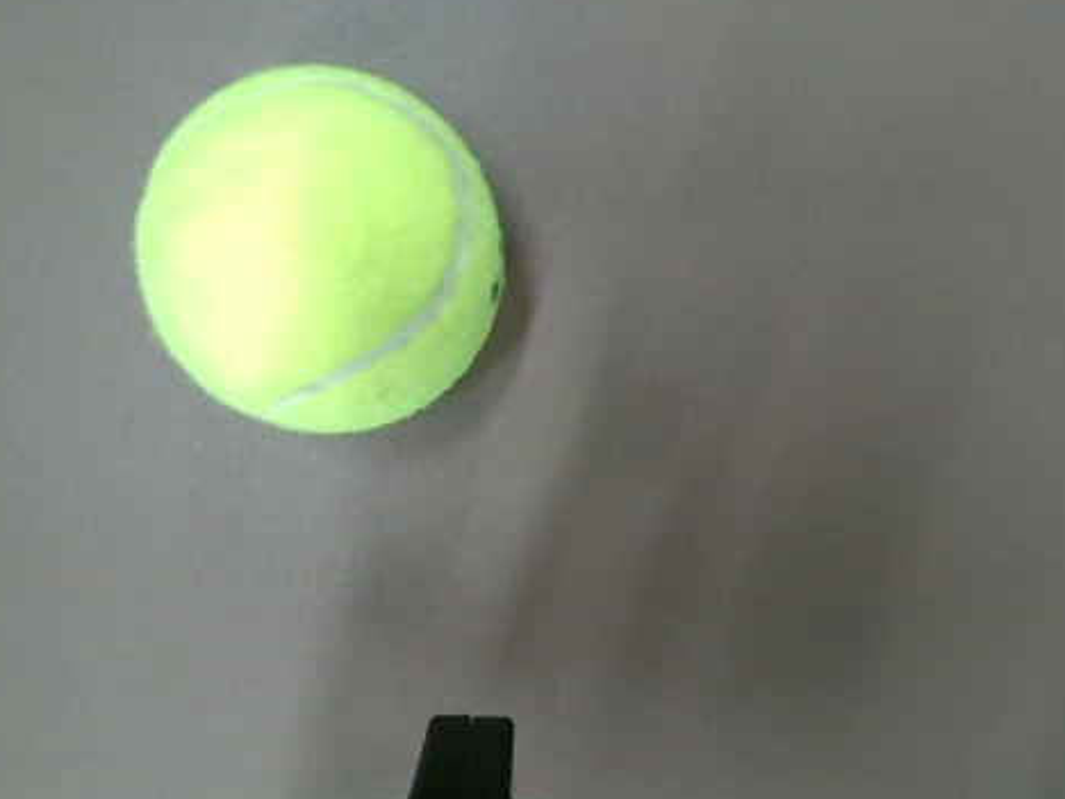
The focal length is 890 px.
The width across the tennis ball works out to 6.1 cm.
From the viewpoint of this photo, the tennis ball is 14.0 cm away.
